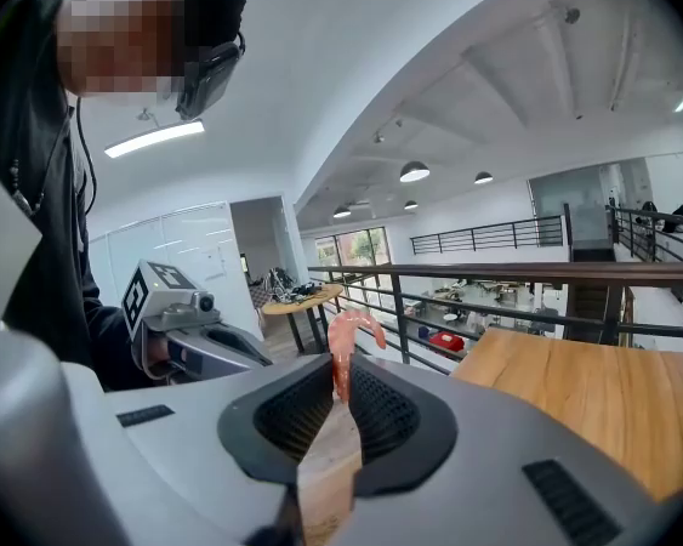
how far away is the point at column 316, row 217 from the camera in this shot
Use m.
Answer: The depth is 5.068 m.
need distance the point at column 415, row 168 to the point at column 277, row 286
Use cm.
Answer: Just about 239.9 cm.
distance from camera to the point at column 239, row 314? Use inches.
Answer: 95.4 in from the camera.
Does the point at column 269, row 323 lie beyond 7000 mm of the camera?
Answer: Nope
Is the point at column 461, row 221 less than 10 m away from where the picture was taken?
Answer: Yep
